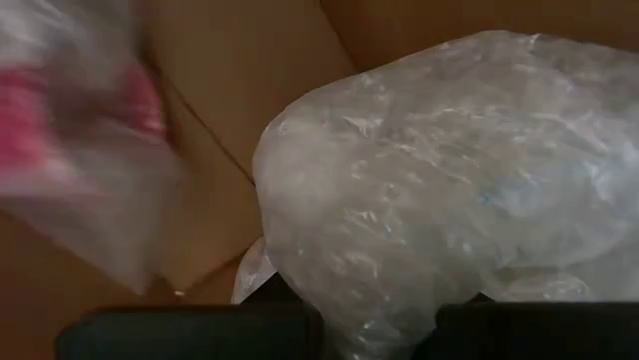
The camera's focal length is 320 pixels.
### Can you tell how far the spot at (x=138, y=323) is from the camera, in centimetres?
Approximately 3.4 cm.

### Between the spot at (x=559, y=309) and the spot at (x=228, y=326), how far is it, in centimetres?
Approximately 3.6 cm.

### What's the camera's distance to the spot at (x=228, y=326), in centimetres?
Approximately 3.4 cm.

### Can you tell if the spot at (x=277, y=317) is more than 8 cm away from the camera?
No.

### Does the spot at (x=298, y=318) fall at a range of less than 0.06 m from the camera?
Yes.

